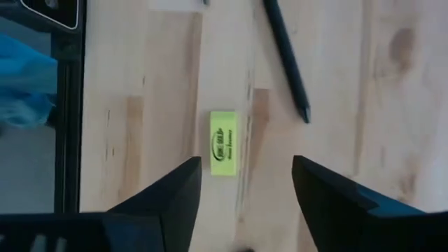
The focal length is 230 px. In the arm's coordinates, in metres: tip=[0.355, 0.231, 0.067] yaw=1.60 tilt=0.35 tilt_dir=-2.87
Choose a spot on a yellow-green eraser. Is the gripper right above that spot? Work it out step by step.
Yellow-green eraser: at (223, 151)
Spot straight below the gripper: (249, 149)
Error right in the image ≈ -0.020 m
Error up in the image ≈ -0.002 m
Image right, in the arm's axes = (cos(yaw), sin(yaw)) = (cos(1.60), sin(1.60)) = (-0.029, 1.000)
Image up, in the arm's axes = (-sin(yaw), cos(yaw)) = (-1.000, -0.029)
Move = error right · image right + error up · image up = -0.020 · (-0.029, 1.000) + (-0.002) · (-1.000, -0.029) = (0.003, -0.020) m
Target = tip + move = (0.355, 0.231) + (0.003, -0.020) = (0.358, 0.211) m
Distance to move = √(0.003² + (-0.020)²) = 0.02022 m
Lined up (within 0.02 m)? 0.02022 ≥ 0.02, so no
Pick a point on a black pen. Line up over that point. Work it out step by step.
Black pen: at (286, 59)
Spot straight below the gripper: (249, 149)
Error right in the image ≈ 0.028 m
Error up in the image ≈ 0.068 m
Image right, in the arm's axes = (cos(yaw), sin(yaw)) = (cos(1.60), sin(1.60)) = (-0.029, 1.000)
Image up, in the arm's axes = (-sin(yaw), cos(yaw)) = (-1.000, -0.029)
Move = error right · image right + error up · image up = 0.028 · (-0.029, 1.000) + 0.068 · (-1.000, -0.029) = (-0.069, 0.026) m
Target = tip + move = (0.355, 0.231) + (-0.069, 0.026) = (0.286, 0.257) m
Distance to move = √((-0.069)² + 0.026²) = 0.074 m
Lined up already (within 0.02 m)? 0.074 ≥ 0.02, so no
